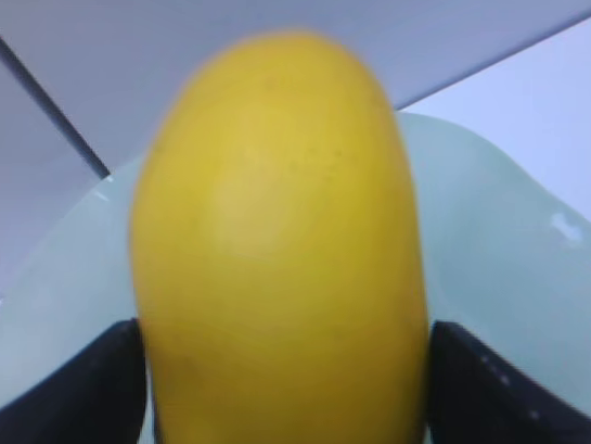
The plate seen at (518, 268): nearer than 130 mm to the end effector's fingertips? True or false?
true
